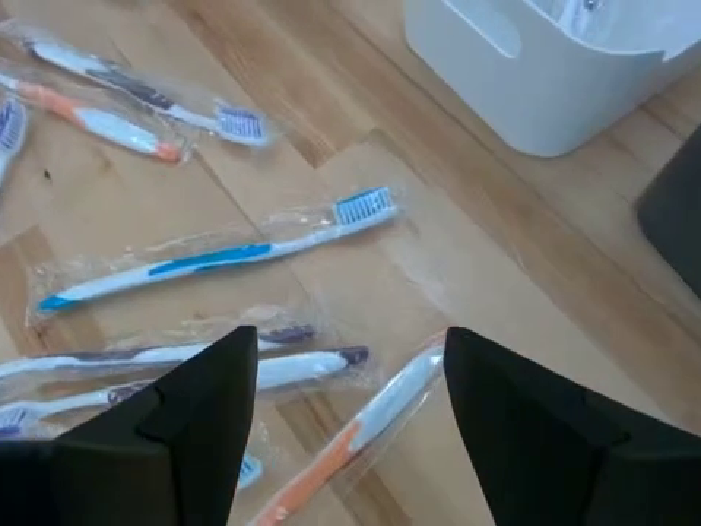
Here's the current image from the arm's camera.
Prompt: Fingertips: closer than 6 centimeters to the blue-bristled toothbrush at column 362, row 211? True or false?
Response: false

